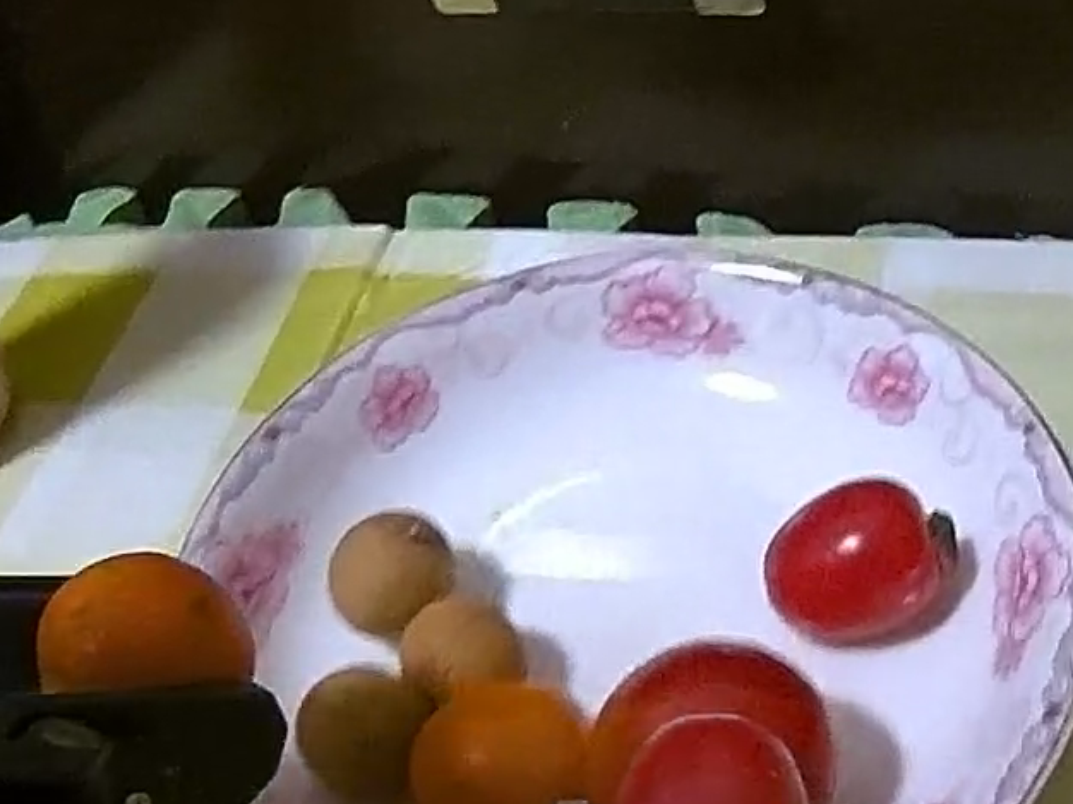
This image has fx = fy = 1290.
Prompt: check: width of the small red tomato @ (x=861, y=561) < 1 centimeter?
Response: no

Prompt: Which of the two, the plate @ (x=604, y=429) or the small red tomato @ (x=861, y=561), is further from the camera?
Response: Of the plate @ (x=604, y=429) and the small red tomato @ (x=861, y=561), the one sitting further away is the plate.

